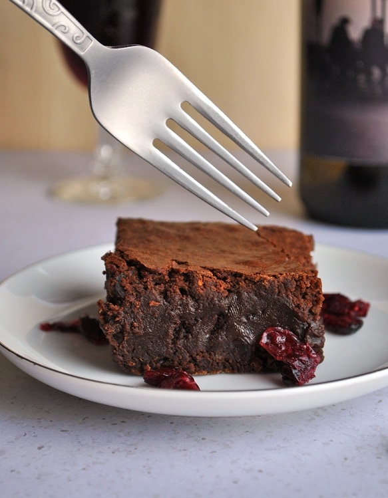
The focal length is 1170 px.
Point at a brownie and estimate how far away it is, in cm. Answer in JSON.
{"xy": [206, 294], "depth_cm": 39.8}
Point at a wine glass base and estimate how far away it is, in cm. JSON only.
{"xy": [106, 190], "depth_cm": 68.2}
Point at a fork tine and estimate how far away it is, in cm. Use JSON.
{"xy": [192, 185], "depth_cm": 42.1}
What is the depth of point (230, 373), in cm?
40.5
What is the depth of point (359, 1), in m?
0.540
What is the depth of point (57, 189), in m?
0.685
